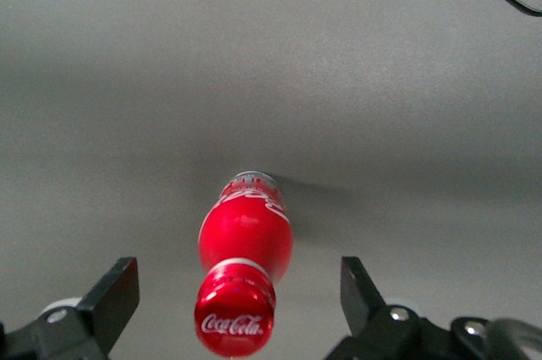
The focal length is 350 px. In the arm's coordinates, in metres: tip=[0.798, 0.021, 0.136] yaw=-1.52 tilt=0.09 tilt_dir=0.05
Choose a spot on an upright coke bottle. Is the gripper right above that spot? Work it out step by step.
Upright coke bottle: at (243, 274)
Spot straight below the gripper: (235, 263)
Offset right in the image ≈ 0.005 m
Offset up in the image ≈ 0.007 m (as if seen from straight overhead; perspective puts the point's pixel below the landing spot)
Image right, in the arm's axes = (cos(yaw), sin(yaw)) = (cos(-1.52), sin(-1.52)) = (0.051, -0.999)
Image up, in the arm's axes = (-sin(yaw), cos(yaw)) = (0.999, 0.051)
Move = offset right * image right + offset up * image up = 0.005 * (0.051, -0.999) + 0.007 * (0.999, 0.051) = (0.007, -0.005) m
New position = tip + move = (0.798, 0.021) + (0.007, -0.005) = (0.805, 0.016) m
Distance to move = sqrt(0.007^2 + (-0.005)^2) = 0.009 m
Lined up (within 0.02 m)? 0.009 < 0.02, so yes
